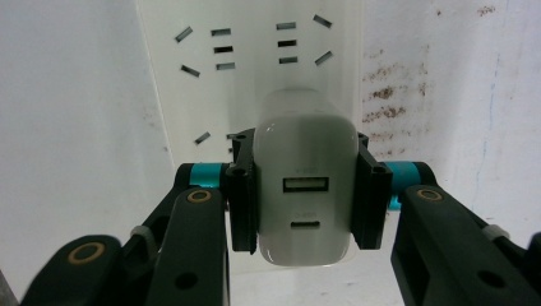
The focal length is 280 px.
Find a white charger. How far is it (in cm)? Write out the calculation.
Pixel: (305, 138)
Edges: (257, 177), (354, 177)
Apparent size = 354 - 257 = 97 px
True size ≈ 3.0 cm
Depth = focal length × true size / apparent size = 280 × 3.0 / 97 = 8.7 cm
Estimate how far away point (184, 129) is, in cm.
11.9
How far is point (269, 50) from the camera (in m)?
0.11
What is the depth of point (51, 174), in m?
0.15
